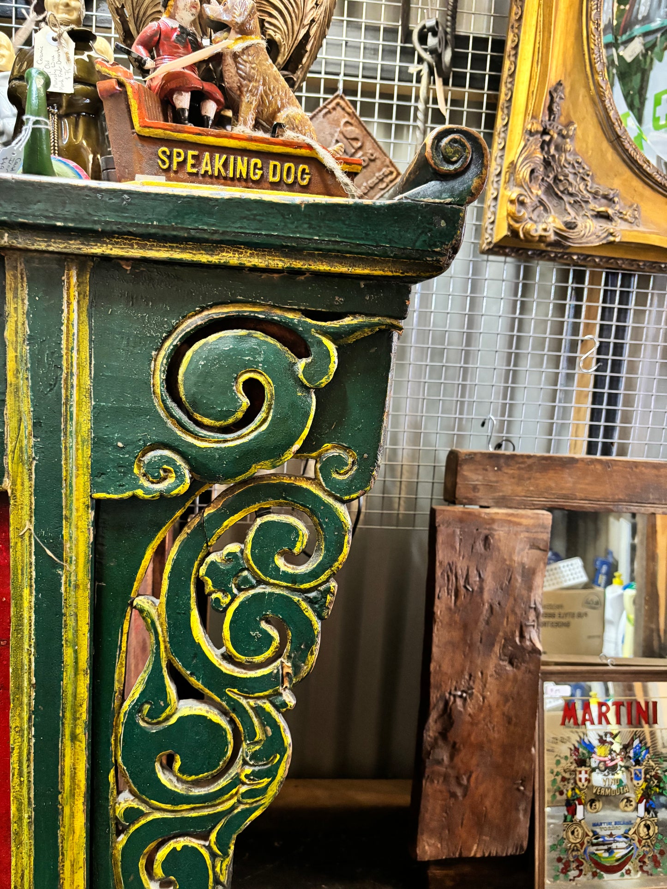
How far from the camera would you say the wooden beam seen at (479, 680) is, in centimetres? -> 108.8 cm.
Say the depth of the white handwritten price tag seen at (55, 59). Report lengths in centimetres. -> 73.1 cm.
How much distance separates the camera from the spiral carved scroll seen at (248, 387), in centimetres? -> 66.6 cm.
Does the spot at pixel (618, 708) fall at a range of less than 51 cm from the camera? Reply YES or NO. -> NO.
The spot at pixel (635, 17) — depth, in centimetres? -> 117.7 cm.
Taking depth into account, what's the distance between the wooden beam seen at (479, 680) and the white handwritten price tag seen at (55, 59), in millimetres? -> 869 mm.
